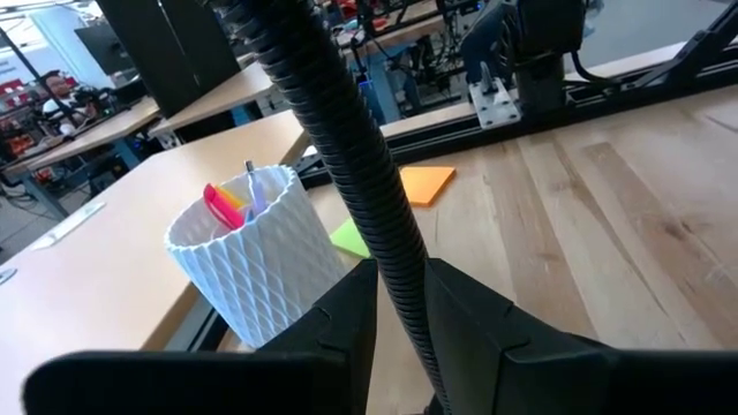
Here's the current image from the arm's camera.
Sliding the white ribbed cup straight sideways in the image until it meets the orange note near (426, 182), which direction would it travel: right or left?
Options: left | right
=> right
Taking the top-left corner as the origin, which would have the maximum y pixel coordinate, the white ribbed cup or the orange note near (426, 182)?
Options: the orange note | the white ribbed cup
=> the white ribbed cup
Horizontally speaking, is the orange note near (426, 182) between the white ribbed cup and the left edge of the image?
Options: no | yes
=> no
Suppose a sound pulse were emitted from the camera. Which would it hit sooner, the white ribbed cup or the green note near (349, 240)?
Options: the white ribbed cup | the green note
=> the white ribbed cup
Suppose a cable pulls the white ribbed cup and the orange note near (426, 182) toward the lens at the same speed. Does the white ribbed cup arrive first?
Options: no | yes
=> yes
